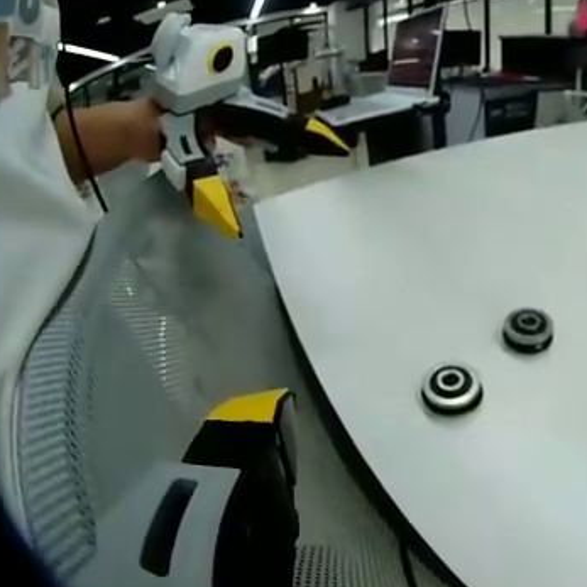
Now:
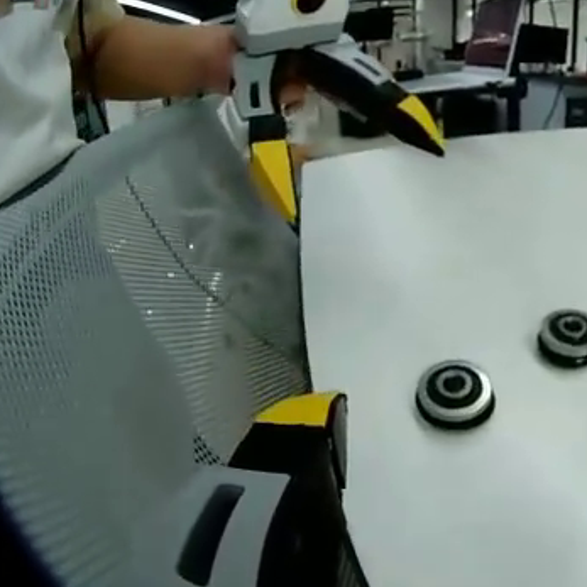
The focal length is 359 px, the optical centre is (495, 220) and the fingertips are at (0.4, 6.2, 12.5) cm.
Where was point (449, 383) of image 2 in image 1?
[446, 379]
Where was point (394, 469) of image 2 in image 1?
[418, 453]
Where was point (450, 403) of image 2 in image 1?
[449, 394]
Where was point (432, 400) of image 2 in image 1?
[435, 393]
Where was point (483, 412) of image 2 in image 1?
[475, 399]
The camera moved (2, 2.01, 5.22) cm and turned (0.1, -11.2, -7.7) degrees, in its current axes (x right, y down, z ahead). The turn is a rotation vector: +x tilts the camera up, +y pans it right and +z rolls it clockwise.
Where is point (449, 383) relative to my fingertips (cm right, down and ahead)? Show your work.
Same point in image 1: (446, 379)
Lens distortion: too large to triangulate
Depth by eye ≈ 18.2 cm
Right of the camera ≈ -2.5 cm
Down from the camera ≈ 8.9 cm
Offset = (right, down, depth) - fingertips = (-2.5, 8.9, 18.2) - (0.4, 6.2, 12.5) = (-2.9, 2.7, 5.7) cm
Is that point where the fingertips would close? no
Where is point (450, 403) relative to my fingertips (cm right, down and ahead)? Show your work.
Same point in image 1: (449, 394)
Lens distortion: too large to triangulate
Depth by eye ≈ 17.0 cm
Right of the camera ≈ -2.3 cm
Down from the camera ≈ 9.6 cm
Offset = (right, down, depth) - fingertips = (-2.3, 9.6, 17.0) - (0.4, 6.2, 12.5) = (-2.7, 3.4, 4.5) cm
Is that point where the fingertips would close? no
